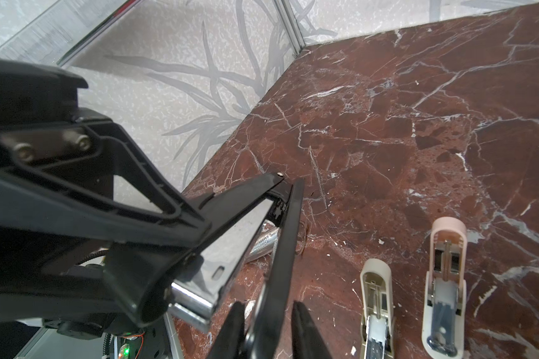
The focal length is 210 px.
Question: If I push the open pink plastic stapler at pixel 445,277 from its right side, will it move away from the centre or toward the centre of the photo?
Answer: toward the centre

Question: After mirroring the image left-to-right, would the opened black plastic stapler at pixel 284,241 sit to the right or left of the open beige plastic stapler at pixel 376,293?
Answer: right

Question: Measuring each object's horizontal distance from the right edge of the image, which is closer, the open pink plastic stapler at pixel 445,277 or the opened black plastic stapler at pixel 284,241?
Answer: the open pink plastic stapler

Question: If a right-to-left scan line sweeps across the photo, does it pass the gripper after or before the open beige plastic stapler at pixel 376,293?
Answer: after

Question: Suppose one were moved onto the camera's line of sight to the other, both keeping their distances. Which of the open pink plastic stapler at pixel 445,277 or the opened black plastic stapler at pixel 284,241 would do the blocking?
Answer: the opened black plastic stapler

